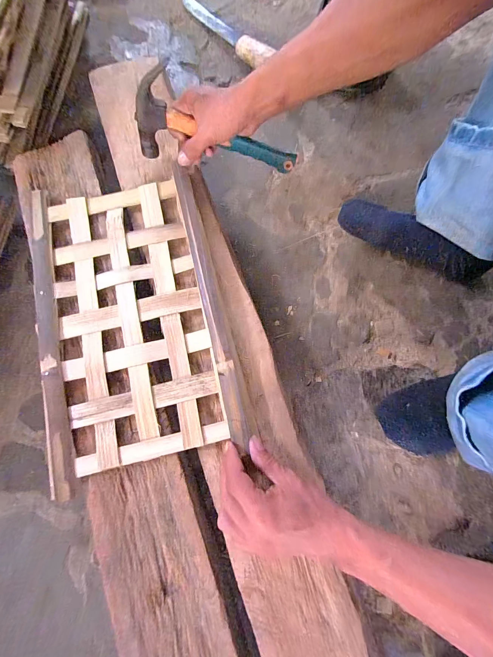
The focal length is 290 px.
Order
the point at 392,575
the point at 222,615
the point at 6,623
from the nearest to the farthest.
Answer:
the point at 392,575, the point at 222,615, the point at 6,623

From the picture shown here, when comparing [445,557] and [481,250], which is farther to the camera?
[481,250]

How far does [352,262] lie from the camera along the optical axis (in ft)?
1.42

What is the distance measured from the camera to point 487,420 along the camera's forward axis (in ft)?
0.82

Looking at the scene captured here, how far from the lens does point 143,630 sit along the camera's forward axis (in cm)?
28.1

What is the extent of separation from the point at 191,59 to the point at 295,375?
0.61 m

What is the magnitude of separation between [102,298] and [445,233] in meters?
0.44

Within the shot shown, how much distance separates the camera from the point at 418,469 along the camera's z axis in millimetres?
383

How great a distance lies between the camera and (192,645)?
0.28 m

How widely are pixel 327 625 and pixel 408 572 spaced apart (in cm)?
12.4

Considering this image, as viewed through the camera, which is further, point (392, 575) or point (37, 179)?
point (37, 179)

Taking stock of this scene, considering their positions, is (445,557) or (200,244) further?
(200,244)

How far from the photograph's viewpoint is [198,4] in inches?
22.41

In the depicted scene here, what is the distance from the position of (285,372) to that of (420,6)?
0.38m

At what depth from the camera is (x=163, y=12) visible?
56.5cm

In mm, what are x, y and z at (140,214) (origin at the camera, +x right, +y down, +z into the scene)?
(-147, -158, 398)

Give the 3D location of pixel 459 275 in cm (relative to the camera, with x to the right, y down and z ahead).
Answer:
(32.3, -8.1, 43.8)

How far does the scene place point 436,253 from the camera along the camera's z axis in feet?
1.41

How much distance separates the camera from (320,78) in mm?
295

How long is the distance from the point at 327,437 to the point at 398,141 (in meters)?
0.51

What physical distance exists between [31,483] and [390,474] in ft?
1.51

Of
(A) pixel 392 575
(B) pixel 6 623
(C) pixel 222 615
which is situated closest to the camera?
(A) pixel 392 575

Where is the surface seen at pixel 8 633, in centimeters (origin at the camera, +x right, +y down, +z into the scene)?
(-27.8, 35.6, 33.7)
